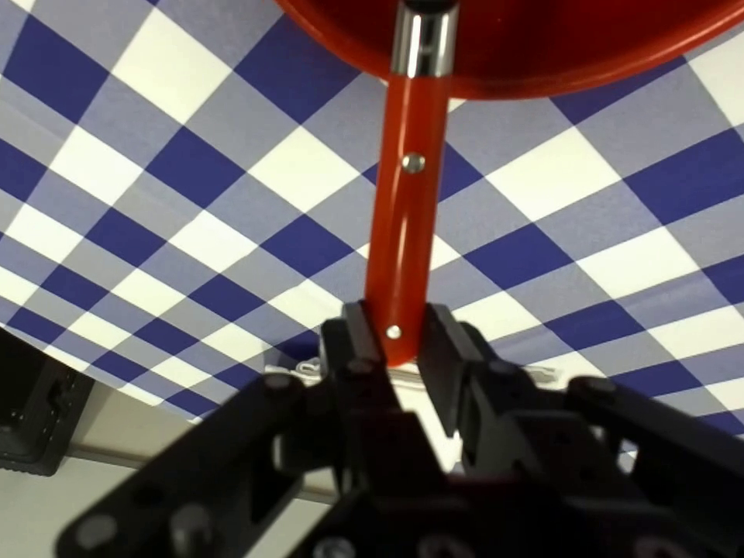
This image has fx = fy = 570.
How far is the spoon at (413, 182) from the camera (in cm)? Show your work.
Actual span ≈ 1.6 cm
Edge pixels: (378, 178), (438, 185)
Span in the image = √((438 - 378)² + (185 - 178)²) = 60 px
Depth = focal length · actual span / span in the image = 570 · 1.6 / 60 = 15.2 cm
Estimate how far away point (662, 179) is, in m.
0.252
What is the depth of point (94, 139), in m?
0.297
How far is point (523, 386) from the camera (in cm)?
12.4
